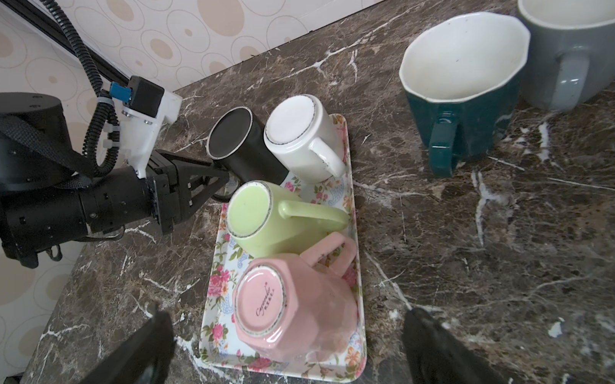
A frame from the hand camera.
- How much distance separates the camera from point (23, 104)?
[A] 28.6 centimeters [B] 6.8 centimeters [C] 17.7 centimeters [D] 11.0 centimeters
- [C] 17.7 centimeters
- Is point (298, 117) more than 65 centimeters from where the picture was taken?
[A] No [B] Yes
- [A] No
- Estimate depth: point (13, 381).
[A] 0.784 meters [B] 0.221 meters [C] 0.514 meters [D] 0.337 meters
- [C] 0.514 meters
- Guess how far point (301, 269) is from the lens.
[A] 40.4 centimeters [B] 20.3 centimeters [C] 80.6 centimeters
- [B] 20.3 centimeters
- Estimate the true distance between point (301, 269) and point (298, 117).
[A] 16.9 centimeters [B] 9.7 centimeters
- [A] 16.9 centimeters
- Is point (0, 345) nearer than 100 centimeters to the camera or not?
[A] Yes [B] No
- [A] Yes
